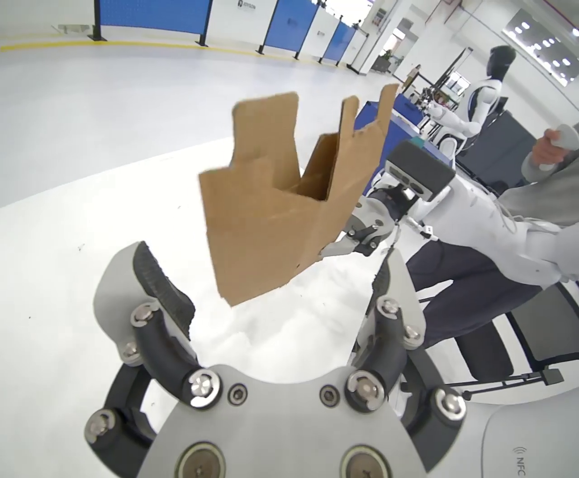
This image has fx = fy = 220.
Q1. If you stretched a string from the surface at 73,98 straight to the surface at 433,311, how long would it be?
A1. Around 8.1 ft

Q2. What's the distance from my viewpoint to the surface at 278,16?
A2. Around 10.6 ft

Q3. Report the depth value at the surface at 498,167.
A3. Around 11.2 ft

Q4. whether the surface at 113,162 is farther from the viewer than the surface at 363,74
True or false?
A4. False

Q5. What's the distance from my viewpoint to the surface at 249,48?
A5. Around 11.1 ft

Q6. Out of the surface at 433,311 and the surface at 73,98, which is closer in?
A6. The surface at 433,311

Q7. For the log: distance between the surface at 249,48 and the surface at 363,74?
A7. Around 12.5 ft

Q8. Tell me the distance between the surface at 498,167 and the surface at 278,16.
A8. Around 14.5 ft

